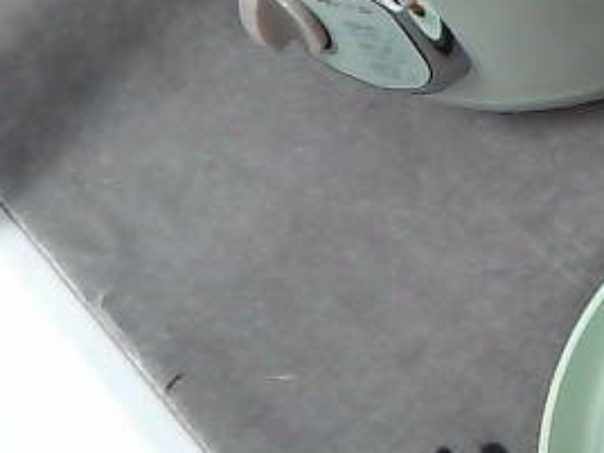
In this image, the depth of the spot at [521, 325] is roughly 14.5 inches.
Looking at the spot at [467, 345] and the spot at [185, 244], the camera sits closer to the spot at [467, 345].
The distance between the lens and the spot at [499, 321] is 14.7 inches.
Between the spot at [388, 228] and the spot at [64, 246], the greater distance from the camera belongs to the spot at [64, 246].
